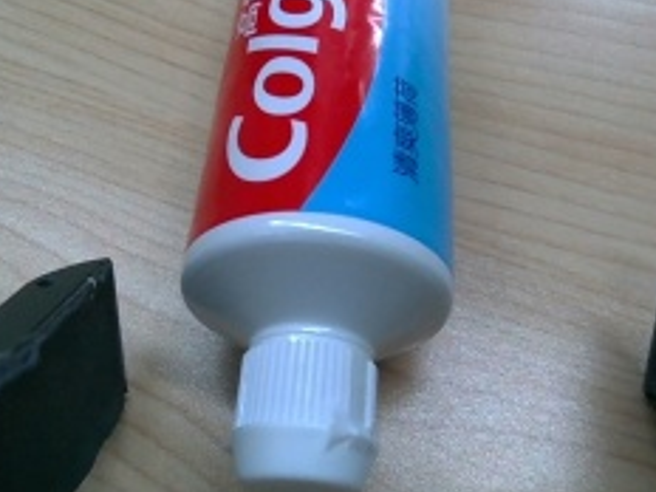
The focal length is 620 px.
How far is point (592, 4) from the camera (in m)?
0.143
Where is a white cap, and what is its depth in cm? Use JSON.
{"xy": [309, 408], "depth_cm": 7.1}
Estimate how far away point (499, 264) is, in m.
0.111
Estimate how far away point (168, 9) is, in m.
0.143
